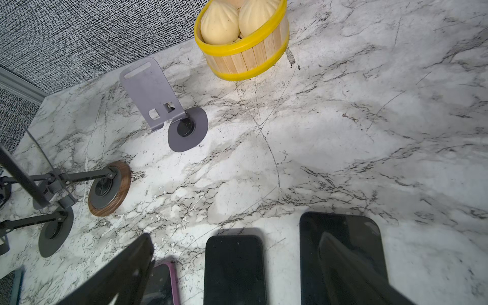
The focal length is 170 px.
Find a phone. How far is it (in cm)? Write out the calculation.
Pixel: (234, 282)
Edges: (204, 270), (264, 270)
Size in pixels = 264 − 204 = 60 px
Actual size ≈ 7.1 cm
Distance from the camera = focal length × actual size ÷ size in pixels = 170 × 7.1 ÷ 60 = 20.1 cm
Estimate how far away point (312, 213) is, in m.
0.188
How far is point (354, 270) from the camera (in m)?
0.069
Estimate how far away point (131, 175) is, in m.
0.316
